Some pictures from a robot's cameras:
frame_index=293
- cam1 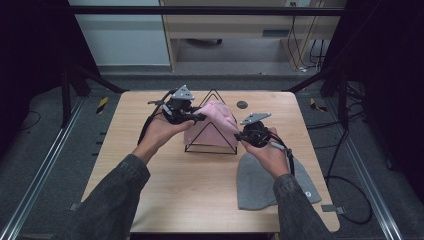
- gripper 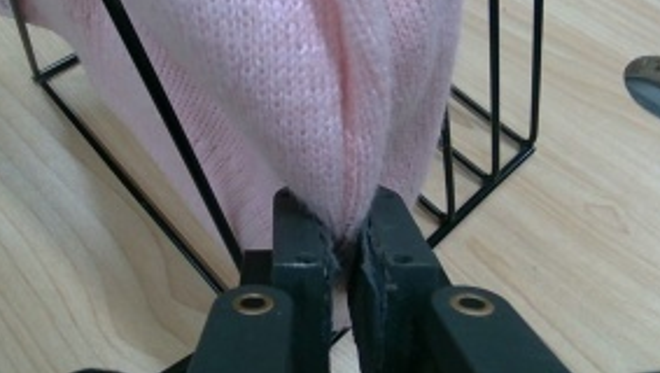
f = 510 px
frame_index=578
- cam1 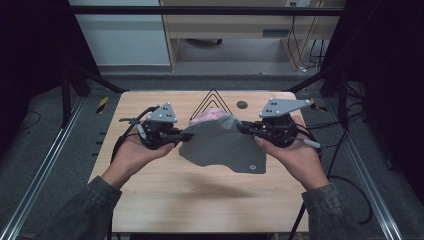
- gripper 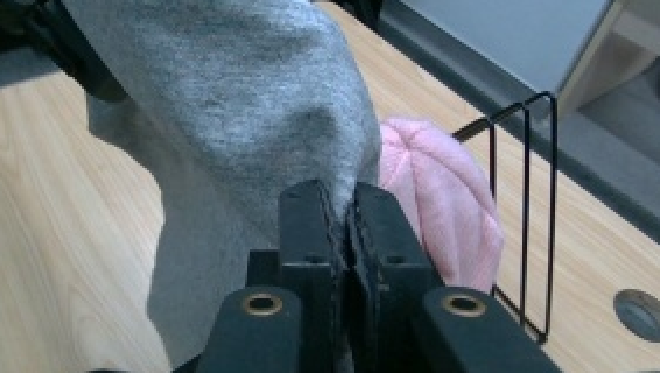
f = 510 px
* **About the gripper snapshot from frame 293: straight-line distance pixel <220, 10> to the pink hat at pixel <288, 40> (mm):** 11
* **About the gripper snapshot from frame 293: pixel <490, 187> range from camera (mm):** 239
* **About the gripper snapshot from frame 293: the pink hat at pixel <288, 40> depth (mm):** 78
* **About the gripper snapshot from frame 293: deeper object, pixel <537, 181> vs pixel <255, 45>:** pixel <537, 181>
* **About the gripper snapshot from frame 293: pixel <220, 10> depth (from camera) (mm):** 74
